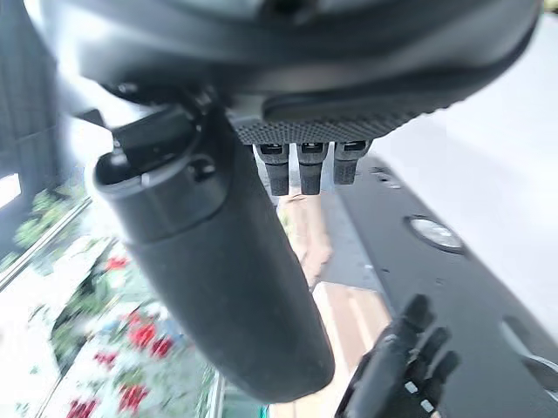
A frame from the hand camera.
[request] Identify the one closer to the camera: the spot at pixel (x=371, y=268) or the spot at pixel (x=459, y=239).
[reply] Should be the spot at pixel (x=371, y=268).
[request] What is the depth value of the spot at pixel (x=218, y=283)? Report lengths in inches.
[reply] About 2.4 inches.
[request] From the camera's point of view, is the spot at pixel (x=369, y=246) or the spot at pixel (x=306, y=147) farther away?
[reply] Looks like the spot at pixel (x=369, y=246).
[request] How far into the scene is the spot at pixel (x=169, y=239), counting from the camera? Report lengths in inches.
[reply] Close to 2.2 inches.
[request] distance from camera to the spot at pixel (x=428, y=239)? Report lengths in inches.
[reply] 32.7 inches.
